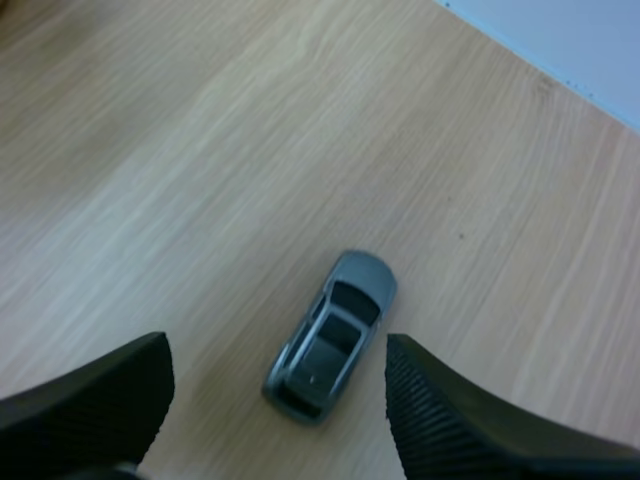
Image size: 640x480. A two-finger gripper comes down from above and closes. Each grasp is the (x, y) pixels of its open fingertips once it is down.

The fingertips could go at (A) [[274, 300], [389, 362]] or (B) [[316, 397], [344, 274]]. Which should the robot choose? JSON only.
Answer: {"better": "A", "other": "too_narrow"}

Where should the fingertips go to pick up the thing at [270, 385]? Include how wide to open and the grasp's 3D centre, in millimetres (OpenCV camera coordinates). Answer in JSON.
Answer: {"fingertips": [[279, 299], [383, 366]], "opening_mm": 48, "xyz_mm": [3, 34, 150]}

